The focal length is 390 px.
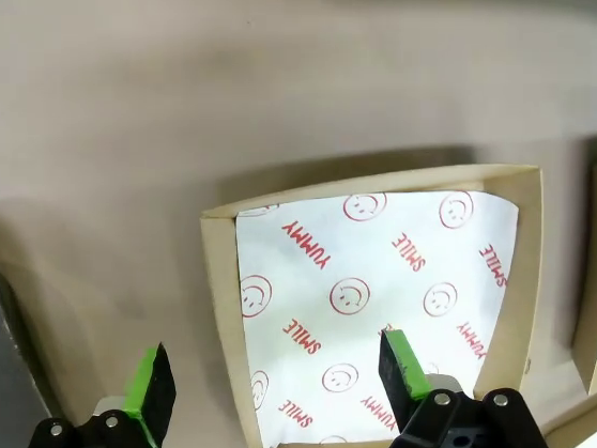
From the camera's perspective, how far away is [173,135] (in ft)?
0.476

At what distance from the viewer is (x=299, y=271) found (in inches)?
6.43

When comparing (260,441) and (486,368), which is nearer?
(260,441)

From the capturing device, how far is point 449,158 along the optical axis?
0.526 feet

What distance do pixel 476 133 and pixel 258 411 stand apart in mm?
167

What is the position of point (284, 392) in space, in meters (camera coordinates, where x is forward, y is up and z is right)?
(0.177, -0.082, -0.007)

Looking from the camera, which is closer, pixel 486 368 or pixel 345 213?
pixel 345 213

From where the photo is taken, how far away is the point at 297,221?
15.8 centimetres

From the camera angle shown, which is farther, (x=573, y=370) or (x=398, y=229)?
(x=573, y=370)

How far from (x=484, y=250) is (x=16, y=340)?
0.713ft

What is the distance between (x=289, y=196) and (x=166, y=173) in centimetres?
5.1

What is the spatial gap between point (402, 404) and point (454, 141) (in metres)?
0.111

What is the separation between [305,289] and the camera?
0.166m

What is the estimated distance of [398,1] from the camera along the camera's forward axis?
0.469ft

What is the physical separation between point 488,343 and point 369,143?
0.125 m

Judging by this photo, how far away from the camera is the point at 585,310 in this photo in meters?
0.185

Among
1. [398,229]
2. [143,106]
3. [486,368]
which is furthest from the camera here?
[486,368]

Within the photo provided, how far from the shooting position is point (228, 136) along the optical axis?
14.8cm

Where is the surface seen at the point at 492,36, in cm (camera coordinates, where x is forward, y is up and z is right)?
(15.0, 8.7, 9.1)

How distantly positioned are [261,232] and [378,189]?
51 millimetres

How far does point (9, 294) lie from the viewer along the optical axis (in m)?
0.145

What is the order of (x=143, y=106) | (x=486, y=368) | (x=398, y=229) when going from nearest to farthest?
(x=143, y=106) → (x=398, y=229) → (x=486, y=368)

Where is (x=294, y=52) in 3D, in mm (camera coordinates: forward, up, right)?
(144, 68, -1)
